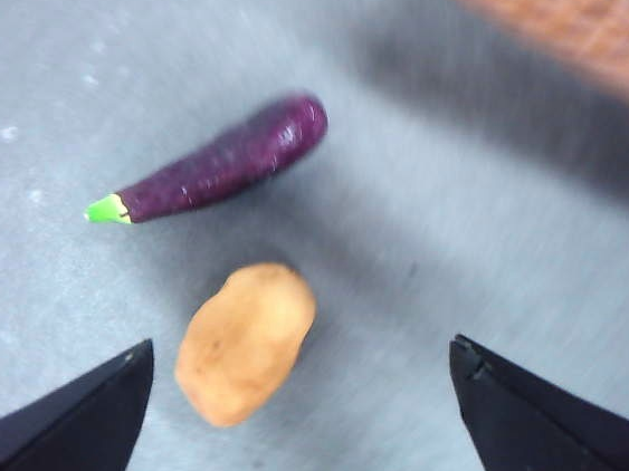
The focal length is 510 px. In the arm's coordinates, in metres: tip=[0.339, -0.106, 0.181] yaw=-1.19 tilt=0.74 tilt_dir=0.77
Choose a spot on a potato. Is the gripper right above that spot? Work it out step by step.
Potato: pixel (241, 343)
Spot straight below the gripper: (404, 388)
Offset right in the picture ≈ -0.074 m
Offset up in the picture ≈ 0.022 m
Picture right, in the arm's axes = (cos(yaw), sin(yaw)) = (cos(-1.19), sin(-1.19)) = (0.372, -0.928)
Picture up, in the arm's axes = (-sin(yaw), cos(yaw)) = (0.928, 0.372)
Move = offset right × picture right + offset up × picture up = -0.074 × (0.372, -0.928) + 0.022 × (0.928, 0.372) = (-0.007, 0.077) m
Goal = tip + move = (0.339, -0.106) + (-0.007, 0.077) = (0.332, -0.029) m
Distance to move = √((-0.007)² + 0.077²) = 0.077 m
Lined up (within 0.02 m)? 0.077 ≥ 0.02, so no
